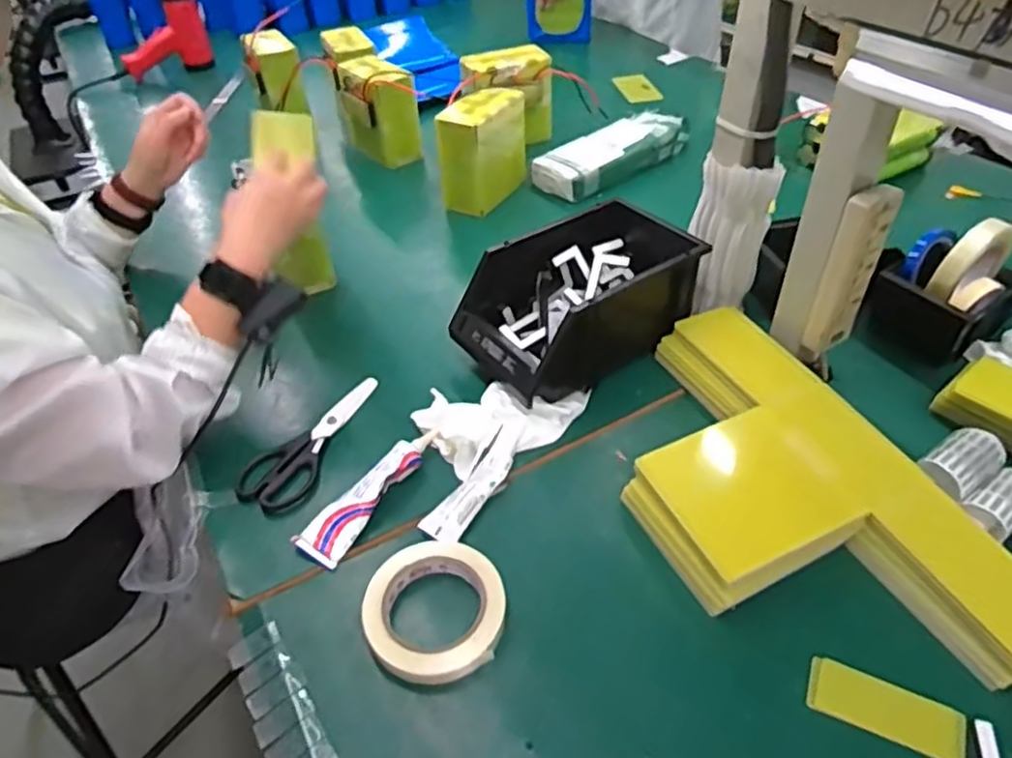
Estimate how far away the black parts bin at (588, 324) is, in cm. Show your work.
Edges: (461, 348), (709, 247)
Actual size across the view ≈ 30.3 cm
Apparent size = sqrt((709 - 461)^2 + (348 - 247)^2) = 268 px
Focal length ≈ 680 px
Distance from the camera = focal length * actual size / apparent size = 680 * 30.3 / 268 = 76.9 cm
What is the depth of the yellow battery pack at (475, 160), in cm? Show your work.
Edges: (482, 89), (481, 217)
Actual size across the view ≈ 19.9 cm
Apparent size = sqrt((482 - 481)^2 + (217 - 89)^2) = 128 px
Distance from the camera = focal length * actual size / apparent size = 680 * 19.9 / 128 = 105.7 cm
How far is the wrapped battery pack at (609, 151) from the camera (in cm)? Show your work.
Edges: (536, 188), (686, 119)
Actual size across the view ≈ 27.4 cm
Apparent size = sqrt((686 - 536)^2 + (188 - 119)^2) = 165 px
Distance from the camera = focal length * actual size / apparent size = 680 * 27.4 / 165 = 112.9 cm
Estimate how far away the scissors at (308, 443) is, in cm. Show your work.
Edges: (235, 489), (377, 386)
Actual size across the view ≈ 18.5 cm
Apparent size = sqrt((377 - 235)^2 + (489 - 386)^2) = 175 px
Distance from the camera = focal length * actual size / apparent size = 680 * 18.5 / 175 = 71.9 cm
